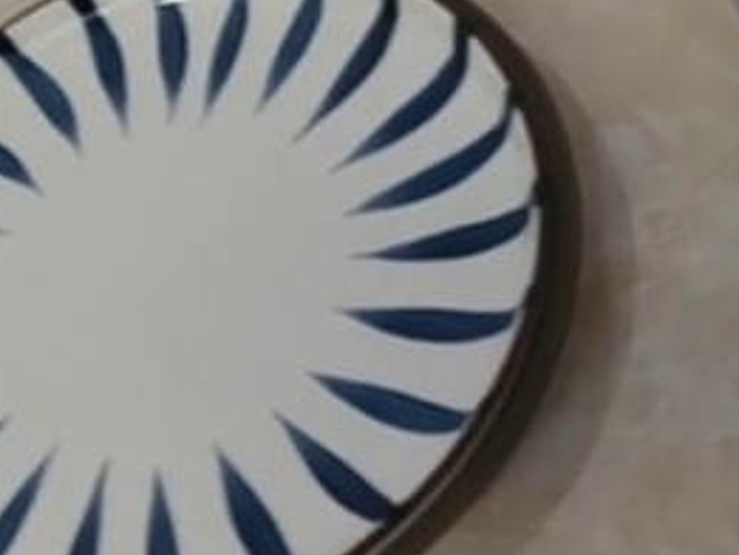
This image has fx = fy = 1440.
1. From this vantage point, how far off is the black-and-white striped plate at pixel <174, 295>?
approx. 0.361 m
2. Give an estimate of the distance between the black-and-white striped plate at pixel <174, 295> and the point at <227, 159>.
approx. 0.040 m
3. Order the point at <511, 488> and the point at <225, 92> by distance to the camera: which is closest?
the point at <511, 488>
